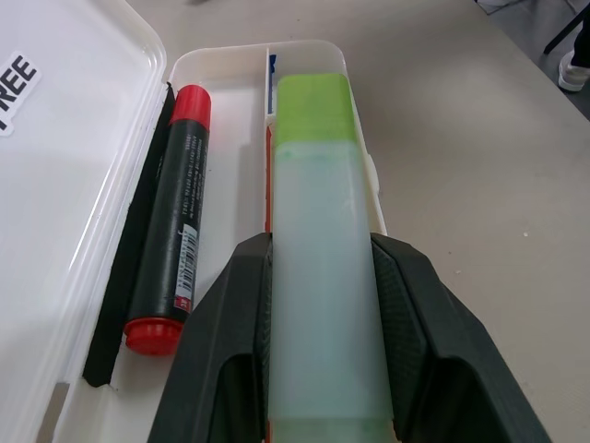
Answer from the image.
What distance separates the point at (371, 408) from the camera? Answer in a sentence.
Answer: The point at (371, 408) has a depth from the camera of 0.070 m.
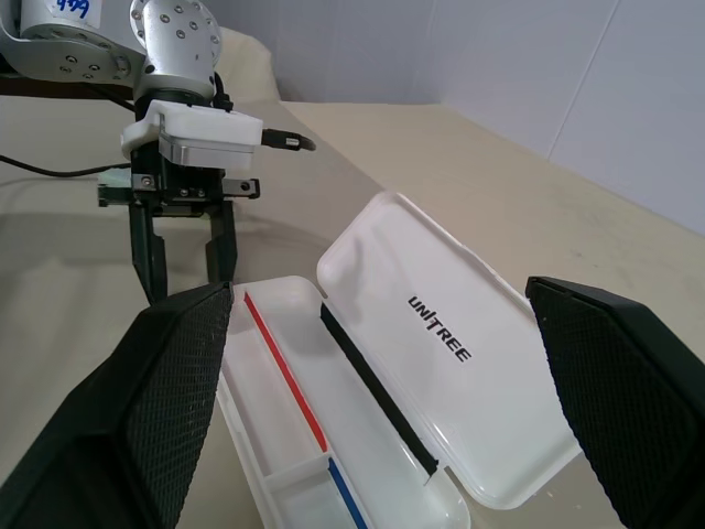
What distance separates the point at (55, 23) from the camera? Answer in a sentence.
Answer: The point at (55, 23) has a depth from the camera of 0.228 m.
